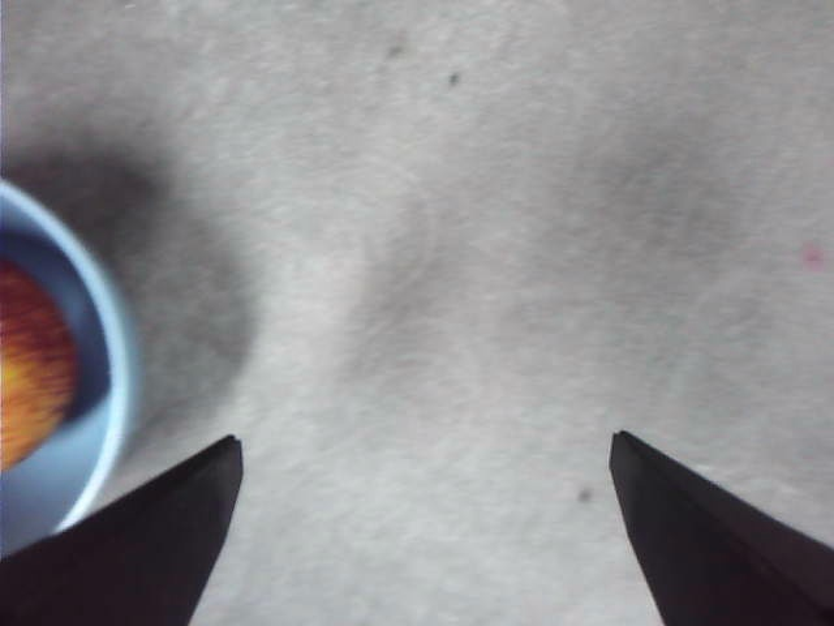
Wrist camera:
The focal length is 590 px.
In the image seen by the wrist camera, must the arm shift upward or downward to aim at the bowl @ (50, 489)? down
Relative to where the hand is now, is the bowl @ (50, 489) left or right? left
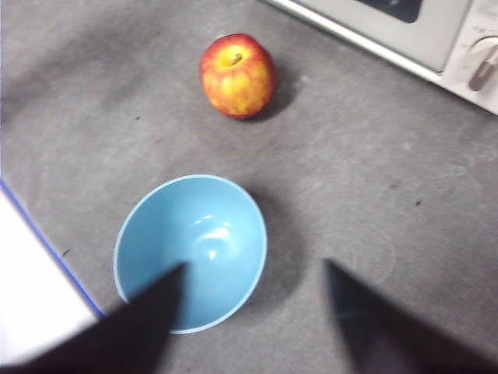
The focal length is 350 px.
In the image seen by the wrist camera, must the arm shift upward or downward to aim at the apple @ (237, 70)? up
Relative to where the hand is now, is the apple @ (237, 70) left or right? left
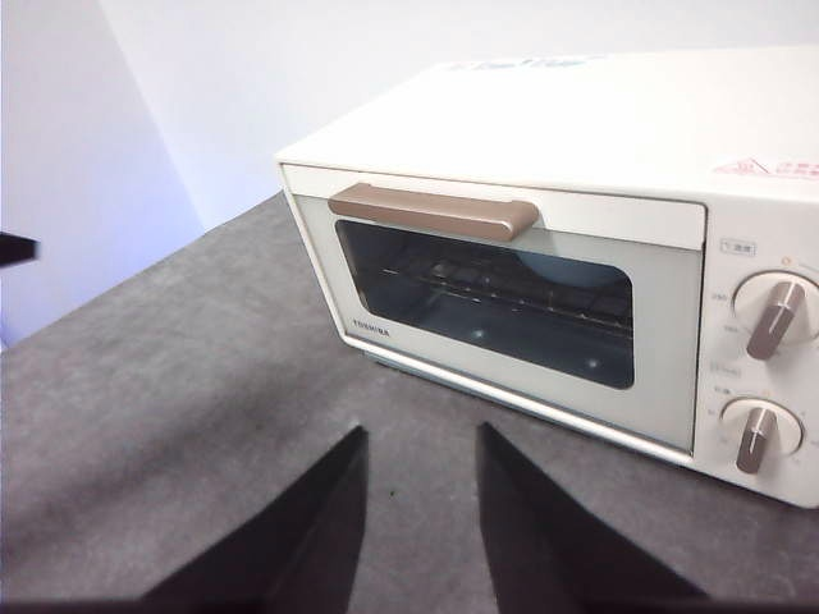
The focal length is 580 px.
Relative to where the hand is now, is the handle @ (493, 220) left or right? right
